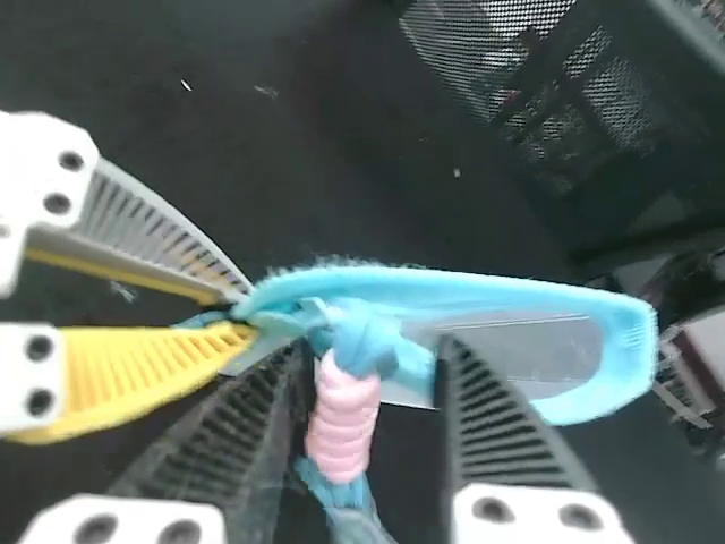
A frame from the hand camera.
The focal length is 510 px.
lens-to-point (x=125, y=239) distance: 13.8 centimetres
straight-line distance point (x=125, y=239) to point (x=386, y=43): 42.1 centimetres
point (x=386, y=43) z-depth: 49.3 centimetres
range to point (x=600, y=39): 43.7 centimetres
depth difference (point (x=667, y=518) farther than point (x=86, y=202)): 26.1 centimetres
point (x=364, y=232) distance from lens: 38.7 centimetres
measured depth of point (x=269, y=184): 37.2 centimetres
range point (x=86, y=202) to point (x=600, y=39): 44.9 centimetres
